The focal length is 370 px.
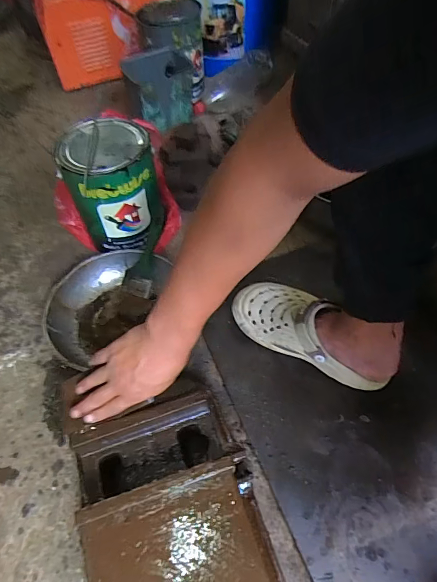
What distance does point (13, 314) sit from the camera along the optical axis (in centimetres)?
69.9

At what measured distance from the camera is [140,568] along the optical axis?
360 millimetres

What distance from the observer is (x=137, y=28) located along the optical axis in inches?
46.61

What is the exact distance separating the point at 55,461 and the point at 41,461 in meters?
0.023

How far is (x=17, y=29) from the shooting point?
1.525 meters

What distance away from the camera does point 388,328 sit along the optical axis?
490 millimetres

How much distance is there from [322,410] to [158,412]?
25.9 centimetres

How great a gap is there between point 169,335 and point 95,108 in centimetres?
120.2

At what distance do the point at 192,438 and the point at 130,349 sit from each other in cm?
21.7

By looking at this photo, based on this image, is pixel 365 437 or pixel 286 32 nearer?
pixel 365 437

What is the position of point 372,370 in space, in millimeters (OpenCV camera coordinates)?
(225, 118, 540)

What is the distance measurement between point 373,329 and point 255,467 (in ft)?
0.845

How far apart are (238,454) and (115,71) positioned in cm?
132.4

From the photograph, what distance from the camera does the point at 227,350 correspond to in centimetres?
63.0

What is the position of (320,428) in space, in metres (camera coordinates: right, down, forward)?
(0.151, 0.208, 0.542)

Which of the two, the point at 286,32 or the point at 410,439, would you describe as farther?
the point at 286,32

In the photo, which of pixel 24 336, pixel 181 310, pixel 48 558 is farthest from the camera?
pixel 24 336

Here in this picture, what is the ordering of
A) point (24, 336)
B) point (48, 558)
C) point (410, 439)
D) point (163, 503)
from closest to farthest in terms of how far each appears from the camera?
point (163, 503)
point (48, 558)
point (410, 439)
point (24, 336)

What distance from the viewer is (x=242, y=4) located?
1.094m

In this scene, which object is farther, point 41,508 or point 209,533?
point 41,508

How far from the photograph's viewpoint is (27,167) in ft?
3.313

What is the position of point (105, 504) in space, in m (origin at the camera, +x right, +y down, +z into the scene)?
(-0.127, 0.240, 0.392)

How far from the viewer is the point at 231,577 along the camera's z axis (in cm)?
35.4
